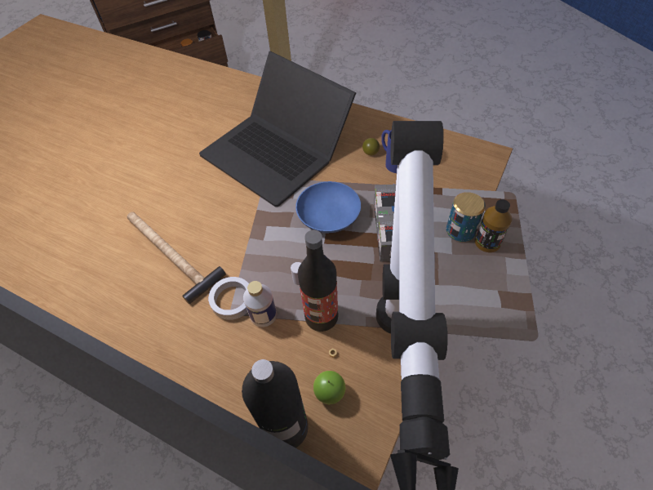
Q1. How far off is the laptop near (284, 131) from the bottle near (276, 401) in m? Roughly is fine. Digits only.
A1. 0.9

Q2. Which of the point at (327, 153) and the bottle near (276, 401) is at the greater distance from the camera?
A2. point at (327, 153)

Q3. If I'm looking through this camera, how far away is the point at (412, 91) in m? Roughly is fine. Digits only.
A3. 2.8

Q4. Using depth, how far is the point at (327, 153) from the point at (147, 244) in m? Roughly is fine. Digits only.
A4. 0.6

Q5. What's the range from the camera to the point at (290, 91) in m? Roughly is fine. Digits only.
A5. 1.4

